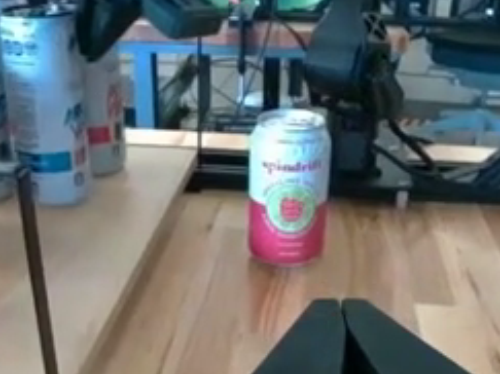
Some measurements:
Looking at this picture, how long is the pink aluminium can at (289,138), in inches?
Approximately 5 in.
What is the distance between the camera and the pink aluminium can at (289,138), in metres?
Roughly 0.52 m.
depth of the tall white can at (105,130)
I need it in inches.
It's about 24 in away.
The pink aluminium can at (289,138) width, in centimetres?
I'd say 6 cm.
